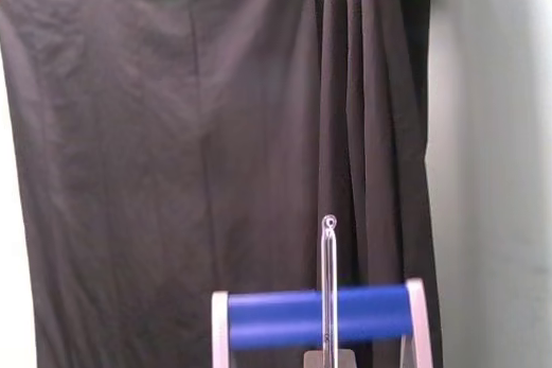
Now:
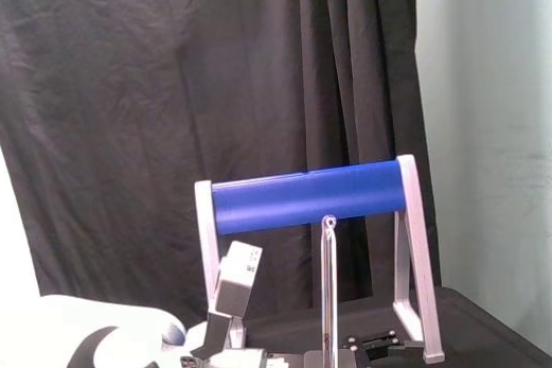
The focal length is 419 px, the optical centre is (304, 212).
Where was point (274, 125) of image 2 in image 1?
[287, 215]
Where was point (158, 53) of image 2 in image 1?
[183, 139]
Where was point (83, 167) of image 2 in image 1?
[98, 238]
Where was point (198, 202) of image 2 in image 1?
[215, 315]
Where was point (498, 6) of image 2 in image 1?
[504, 127]
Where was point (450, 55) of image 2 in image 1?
[458, 162]
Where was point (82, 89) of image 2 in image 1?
[107, 166]
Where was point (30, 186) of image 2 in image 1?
[44, 252]
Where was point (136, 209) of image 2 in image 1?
[144, 284]
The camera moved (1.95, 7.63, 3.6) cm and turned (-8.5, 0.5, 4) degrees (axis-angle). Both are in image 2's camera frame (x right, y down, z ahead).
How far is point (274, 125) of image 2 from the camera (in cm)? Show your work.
Match in image 1: (287, 215)
Lens distortion: small
Without the rotation = (287, 215) rotated by (8.5, -0.5, -4) degrees = (281, 154)
Parallax in y = 154 - 125 = 29 px
Pixels from centre = 154 - 212 = -58 px
Depth = (focal length × move down - pixels from centre × move ahead) / parallax = (419 × 7.63 - (-58) × 3.6) / 29 = (3196.97 - (-208.8)) / 29 = 3405.77 / 29 = 117.4 cm
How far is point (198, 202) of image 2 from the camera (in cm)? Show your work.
Match in image 1: (215, 315)
Lens distortion: small
Without the rotation = (215, 315) rotated by (8.5, -0.5, -4) degrees = (219, 257)
Parallax in y = 257 - 202 = 55 px
Pixels from centre = 257 - 212 = 45 px
Depth = (focal length × move down - pixels from centre × move ahead) / parallax = (419 × 7.63 - 45 × 3.6) / 55 = (3196.97 - 162) / 55 = 3034.97 / 55 = 55.2 cm
